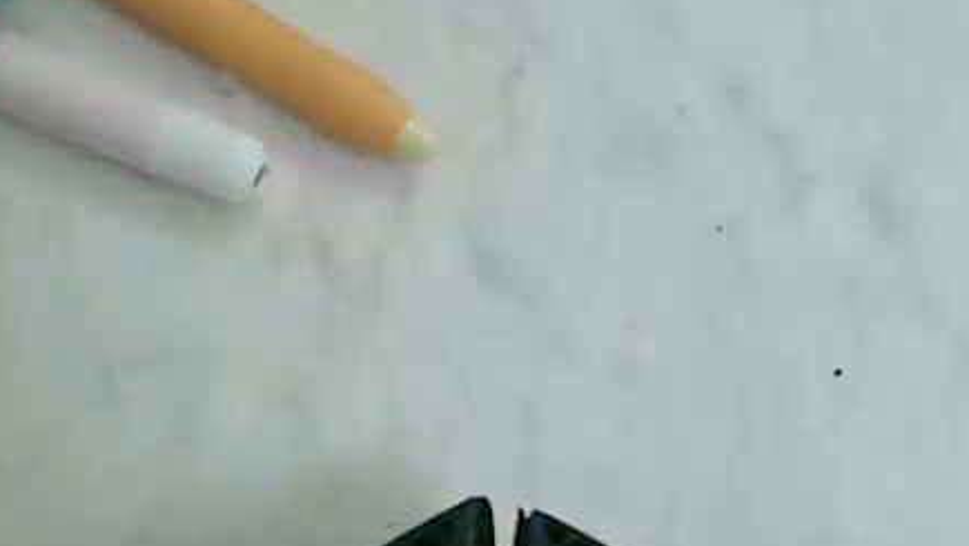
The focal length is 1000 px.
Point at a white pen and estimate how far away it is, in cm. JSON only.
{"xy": [114, 121], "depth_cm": 16.0}
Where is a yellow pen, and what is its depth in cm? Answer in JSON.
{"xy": [239, 32], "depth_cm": 16.2}
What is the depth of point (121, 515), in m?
0.151
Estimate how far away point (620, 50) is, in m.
0.175
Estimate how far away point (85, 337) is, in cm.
15.7
